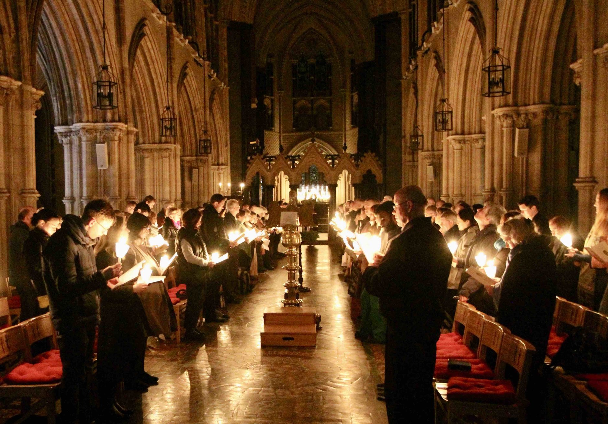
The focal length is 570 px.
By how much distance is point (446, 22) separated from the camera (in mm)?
15352

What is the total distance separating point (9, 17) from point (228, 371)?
21.9ft

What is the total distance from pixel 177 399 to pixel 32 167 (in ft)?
19.2

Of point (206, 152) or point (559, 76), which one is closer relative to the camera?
point (559, 76)

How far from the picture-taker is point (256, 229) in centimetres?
1195

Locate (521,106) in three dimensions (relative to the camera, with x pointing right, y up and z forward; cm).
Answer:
(417, 203, 1085)

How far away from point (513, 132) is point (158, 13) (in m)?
10.7

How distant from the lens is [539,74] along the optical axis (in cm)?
1060

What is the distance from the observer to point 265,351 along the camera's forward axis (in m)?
6.80

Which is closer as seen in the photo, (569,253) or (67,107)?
(569,253)

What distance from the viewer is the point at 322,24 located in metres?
37.0

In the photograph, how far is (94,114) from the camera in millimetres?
13102

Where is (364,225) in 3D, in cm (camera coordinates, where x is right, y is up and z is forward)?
(97, -22, 906)

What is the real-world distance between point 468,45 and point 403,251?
11649 mm

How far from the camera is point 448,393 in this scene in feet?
12.0

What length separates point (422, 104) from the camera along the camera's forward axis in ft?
65.9

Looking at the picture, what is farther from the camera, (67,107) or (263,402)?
(67,107)

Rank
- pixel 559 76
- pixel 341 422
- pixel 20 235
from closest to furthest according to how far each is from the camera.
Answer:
pixel 341 422 → pixel 20 235 → pixel 559 76

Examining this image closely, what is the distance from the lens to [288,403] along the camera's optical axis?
5.09m

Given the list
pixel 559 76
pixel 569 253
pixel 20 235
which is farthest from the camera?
pixel 559 76

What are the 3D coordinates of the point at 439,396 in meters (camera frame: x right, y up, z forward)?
(0.95, -1.30, 3.99)

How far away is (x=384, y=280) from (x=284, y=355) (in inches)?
133

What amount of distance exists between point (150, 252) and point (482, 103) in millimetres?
11116
